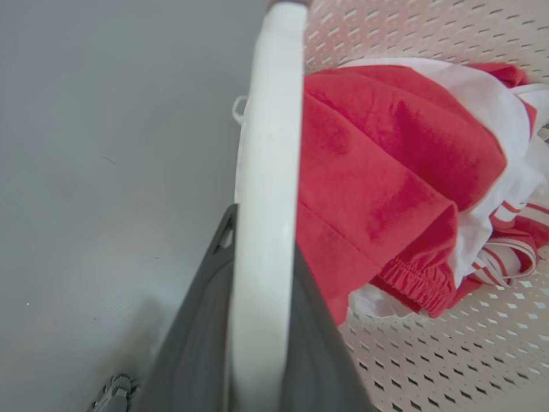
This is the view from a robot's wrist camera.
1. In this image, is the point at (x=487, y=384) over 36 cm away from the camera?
no
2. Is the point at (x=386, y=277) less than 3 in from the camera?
no
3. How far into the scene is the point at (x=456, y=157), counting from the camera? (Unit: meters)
About 0.148 m.
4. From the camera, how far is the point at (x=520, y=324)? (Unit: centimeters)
Somewhere near 21.0 cm.
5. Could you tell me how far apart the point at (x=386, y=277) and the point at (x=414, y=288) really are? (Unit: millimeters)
I'd say 16 mm.
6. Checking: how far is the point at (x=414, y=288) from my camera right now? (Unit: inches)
6.3 in or so.
